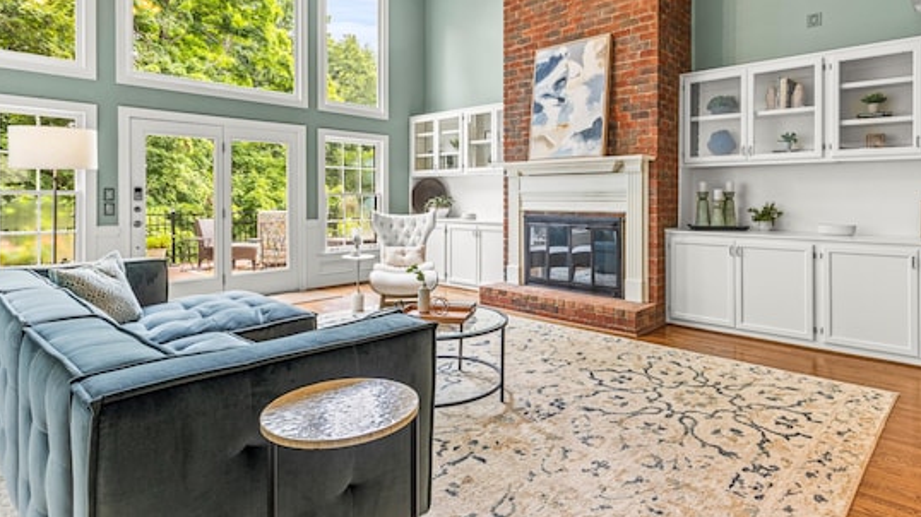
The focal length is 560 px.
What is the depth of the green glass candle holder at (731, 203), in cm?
481.2
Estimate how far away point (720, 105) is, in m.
4.875
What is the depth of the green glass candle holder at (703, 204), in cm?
494.5
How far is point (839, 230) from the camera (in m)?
4.213
